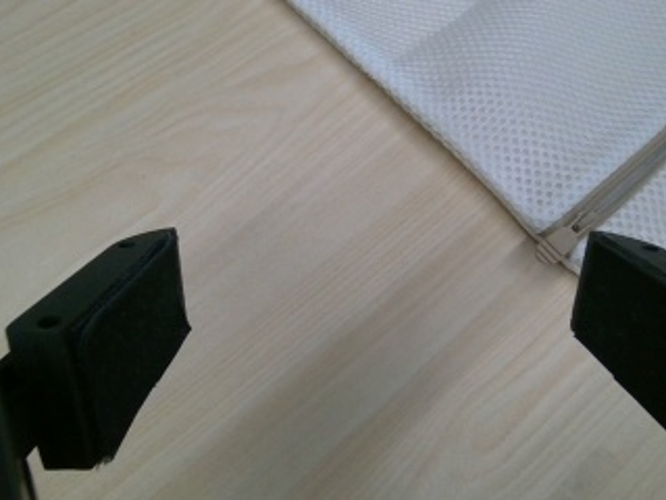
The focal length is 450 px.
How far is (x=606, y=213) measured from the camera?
0.200 m

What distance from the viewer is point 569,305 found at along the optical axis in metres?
0.188

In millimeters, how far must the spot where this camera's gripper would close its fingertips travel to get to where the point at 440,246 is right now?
91

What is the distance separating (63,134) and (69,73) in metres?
0.034

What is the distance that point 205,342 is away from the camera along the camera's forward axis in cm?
18.3

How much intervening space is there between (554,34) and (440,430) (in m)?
0.204

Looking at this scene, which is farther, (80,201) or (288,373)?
(80,201)

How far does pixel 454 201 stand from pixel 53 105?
194 mm

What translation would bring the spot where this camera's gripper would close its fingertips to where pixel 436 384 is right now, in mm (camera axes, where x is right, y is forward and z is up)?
(27, 66, -51)

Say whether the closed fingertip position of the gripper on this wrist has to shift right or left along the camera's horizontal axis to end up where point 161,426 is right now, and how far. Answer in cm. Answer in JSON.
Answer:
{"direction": "left", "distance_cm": 7.9}

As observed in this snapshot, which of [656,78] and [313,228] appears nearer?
[313,228]

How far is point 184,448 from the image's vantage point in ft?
0.559

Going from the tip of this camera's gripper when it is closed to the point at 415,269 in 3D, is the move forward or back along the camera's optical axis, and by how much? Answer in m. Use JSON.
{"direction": "forward", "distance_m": 0.081}

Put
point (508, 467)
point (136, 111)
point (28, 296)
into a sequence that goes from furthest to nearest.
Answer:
point (136, 111) > point (28, 296) > point (508, 467)

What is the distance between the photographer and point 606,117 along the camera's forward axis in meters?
0.213

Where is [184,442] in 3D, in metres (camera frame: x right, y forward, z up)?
(-0.056, 0.171, -0.072)

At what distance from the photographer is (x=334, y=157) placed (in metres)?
0.209

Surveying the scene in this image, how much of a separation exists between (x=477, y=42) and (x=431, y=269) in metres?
0.125

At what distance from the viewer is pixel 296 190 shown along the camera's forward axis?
0.669 ft

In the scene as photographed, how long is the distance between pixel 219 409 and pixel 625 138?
218 millimetres

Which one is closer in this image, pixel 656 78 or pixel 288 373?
pixel 288 373

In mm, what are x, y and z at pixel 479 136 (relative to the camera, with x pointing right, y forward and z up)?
(70, 212, 54)

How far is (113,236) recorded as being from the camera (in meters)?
0.197

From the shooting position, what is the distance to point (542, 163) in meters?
0.207

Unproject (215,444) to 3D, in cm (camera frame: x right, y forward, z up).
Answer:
(-4.4, 17.1, -7.3)

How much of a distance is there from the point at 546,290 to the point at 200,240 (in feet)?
0.491

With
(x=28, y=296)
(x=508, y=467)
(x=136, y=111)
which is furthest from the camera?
(x=136, y=111)
